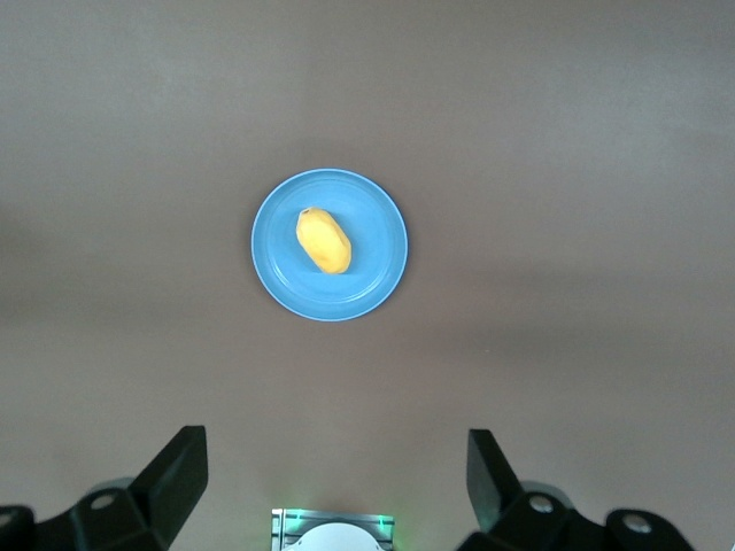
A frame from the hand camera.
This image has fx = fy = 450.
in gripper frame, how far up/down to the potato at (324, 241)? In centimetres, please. 5.9 centimetres up
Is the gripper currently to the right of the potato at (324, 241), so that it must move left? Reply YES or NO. YES
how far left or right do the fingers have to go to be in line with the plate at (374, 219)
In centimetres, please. 2.0 centimetres right
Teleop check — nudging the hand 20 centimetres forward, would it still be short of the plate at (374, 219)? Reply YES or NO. YES
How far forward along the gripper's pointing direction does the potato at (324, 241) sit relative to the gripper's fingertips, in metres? 0.375 metres
